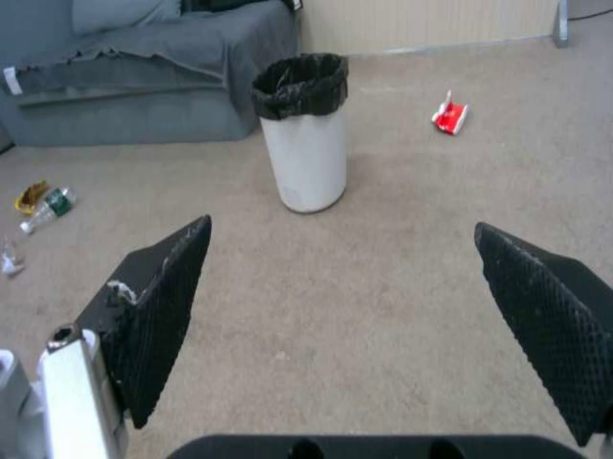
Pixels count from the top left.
What's the front-to-back distance from the surface at (240,120) to the surface at (428,25), relative to the camera?
approximately 34cm
How far apart are the surface at (428,25) and the surface at (48,318) in real space, point to point?
approximately 174cm
For this image, determine the depth of the surface at (488,352).
approximately 52cm
The surface at (526,152) and the surface at (50,50): which of them is farther from the lens?
the surface at (50,50)
